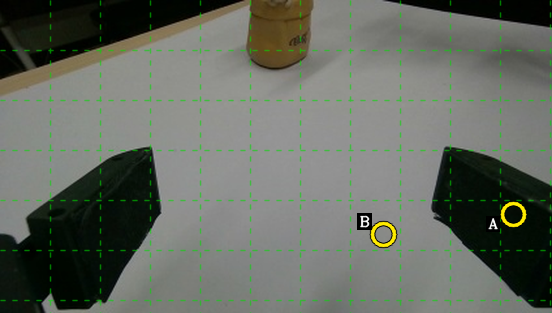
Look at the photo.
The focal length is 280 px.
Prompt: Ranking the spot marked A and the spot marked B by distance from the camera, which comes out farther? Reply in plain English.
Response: Given the spot marked A and the spot marked B, the farther one from the lens is the spot marked B.

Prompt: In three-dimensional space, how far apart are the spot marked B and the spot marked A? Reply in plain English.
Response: The distance separating the spot marked B and the spot marked A is roughly 12.9 cm.

